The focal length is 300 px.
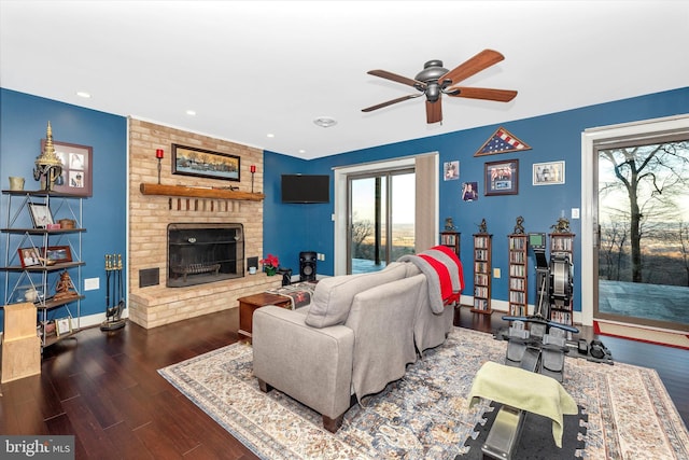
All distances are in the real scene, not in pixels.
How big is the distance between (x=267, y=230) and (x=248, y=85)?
10.5ft

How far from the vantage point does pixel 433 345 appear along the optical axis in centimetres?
287

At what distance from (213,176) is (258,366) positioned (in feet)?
11.7

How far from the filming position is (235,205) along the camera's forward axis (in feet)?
17.0

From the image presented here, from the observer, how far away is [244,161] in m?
5.34

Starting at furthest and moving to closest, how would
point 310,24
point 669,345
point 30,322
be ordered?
point 669,345, point 30,322, point 310,24

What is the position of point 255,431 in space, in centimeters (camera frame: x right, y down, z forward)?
(-55, 124, 185)

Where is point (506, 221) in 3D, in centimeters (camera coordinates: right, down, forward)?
(231, -12, 430)

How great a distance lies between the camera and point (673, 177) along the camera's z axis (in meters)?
3.49

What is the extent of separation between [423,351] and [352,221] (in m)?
3.83

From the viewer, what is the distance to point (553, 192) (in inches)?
155

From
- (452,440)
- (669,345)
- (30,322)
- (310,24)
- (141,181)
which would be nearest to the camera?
(452,440)

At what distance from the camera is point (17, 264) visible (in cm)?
320

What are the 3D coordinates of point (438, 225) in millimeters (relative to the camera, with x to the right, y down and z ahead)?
(1526, -70, 4887)

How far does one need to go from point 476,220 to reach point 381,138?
6.66ft

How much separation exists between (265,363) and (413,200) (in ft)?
12.8

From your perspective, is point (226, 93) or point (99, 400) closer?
point (99, 400)

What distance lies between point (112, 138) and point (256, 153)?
7.12 feet

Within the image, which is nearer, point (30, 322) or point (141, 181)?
point (30, 322)

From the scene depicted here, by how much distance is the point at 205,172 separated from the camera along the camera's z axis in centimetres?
476

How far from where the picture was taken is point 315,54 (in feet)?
8.24

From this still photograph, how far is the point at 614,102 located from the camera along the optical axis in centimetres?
356

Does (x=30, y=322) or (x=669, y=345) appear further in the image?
(x=669, y=345)
